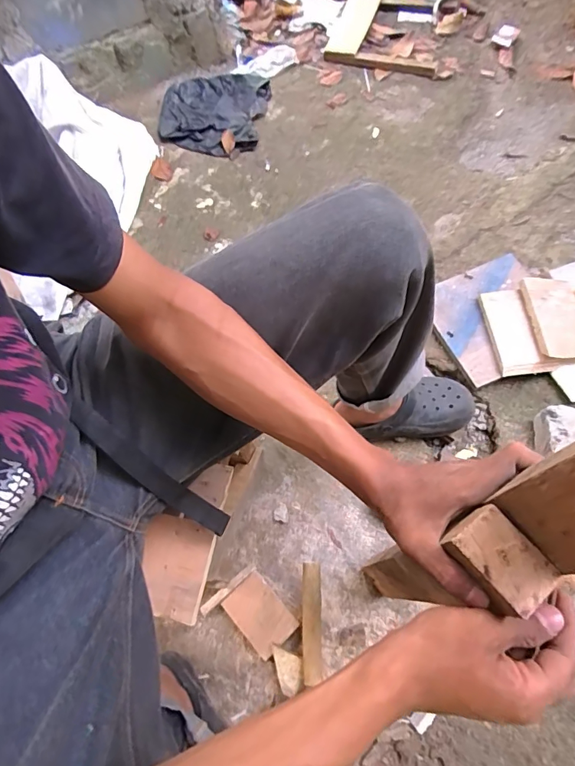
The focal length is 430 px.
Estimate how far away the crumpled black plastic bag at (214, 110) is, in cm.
127.6
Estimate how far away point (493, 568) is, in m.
0.27
